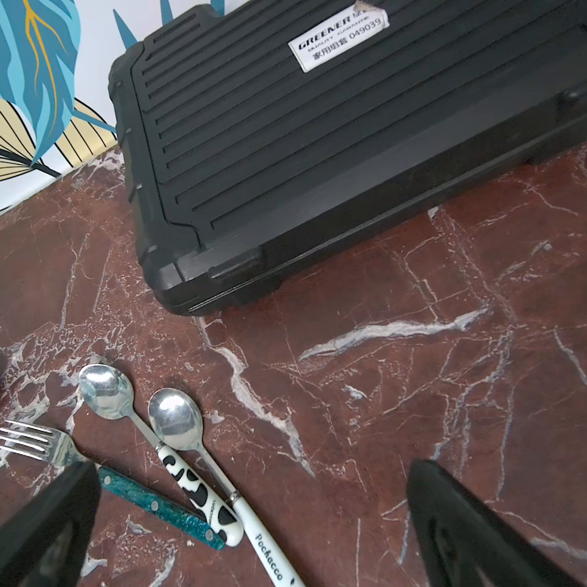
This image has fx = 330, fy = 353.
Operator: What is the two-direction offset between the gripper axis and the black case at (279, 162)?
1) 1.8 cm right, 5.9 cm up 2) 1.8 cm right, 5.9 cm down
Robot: 1
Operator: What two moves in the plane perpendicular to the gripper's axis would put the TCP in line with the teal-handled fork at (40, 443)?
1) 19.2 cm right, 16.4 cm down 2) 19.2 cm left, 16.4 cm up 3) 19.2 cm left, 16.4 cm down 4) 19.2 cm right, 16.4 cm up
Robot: 3
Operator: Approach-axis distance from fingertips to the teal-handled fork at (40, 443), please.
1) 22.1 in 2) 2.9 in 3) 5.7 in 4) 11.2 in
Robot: 3
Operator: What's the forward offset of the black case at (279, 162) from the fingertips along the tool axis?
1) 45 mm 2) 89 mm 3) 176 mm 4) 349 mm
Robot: 3
